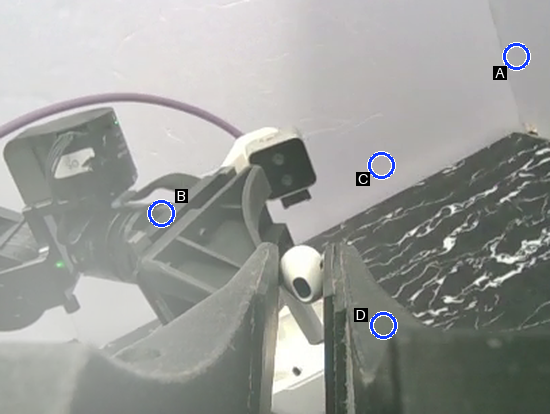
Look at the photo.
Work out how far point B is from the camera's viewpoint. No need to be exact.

roughly 34 centimeters

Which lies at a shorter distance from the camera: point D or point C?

point D

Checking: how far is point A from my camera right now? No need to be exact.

roughly 75 centimeters

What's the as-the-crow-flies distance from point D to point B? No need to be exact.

roughly 27 centimeters

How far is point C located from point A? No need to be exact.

roughly 26 centimeters

